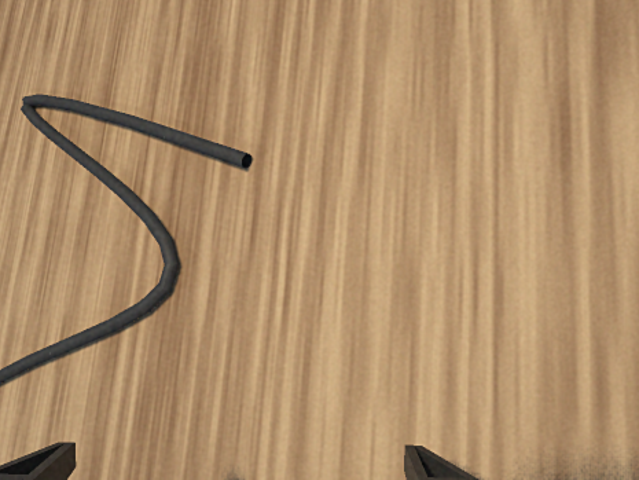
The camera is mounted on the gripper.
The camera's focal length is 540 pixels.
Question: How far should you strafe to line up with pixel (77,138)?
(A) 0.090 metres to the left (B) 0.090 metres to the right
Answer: A

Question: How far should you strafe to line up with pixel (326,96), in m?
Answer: 0.018 metres to the right

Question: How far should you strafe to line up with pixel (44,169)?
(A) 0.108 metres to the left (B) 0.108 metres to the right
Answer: A

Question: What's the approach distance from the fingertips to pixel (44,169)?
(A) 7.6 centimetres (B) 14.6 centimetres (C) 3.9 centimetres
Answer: B

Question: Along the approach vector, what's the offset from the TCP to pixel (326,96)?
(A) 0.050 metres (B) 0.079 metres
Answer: B

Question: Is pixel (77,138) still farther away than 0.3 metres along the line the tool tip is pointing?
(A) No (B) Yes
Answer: A

